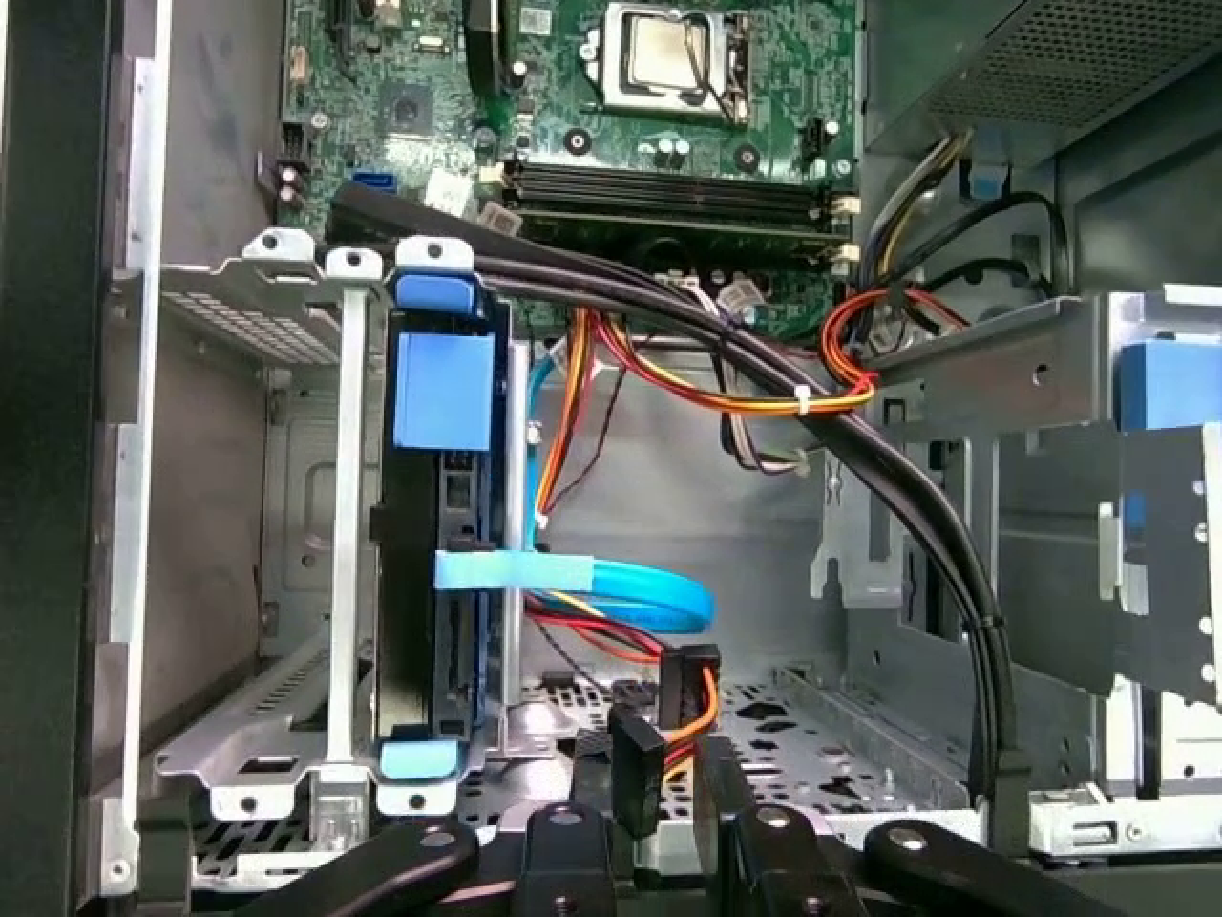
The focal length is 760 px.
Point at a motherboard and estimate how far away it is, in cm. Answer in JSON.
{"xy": [646, 134], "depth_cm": 32.4}
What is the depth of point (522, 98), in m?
0.314
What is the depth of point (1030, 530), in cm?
22.0
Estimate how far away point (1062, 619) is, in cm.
20.6
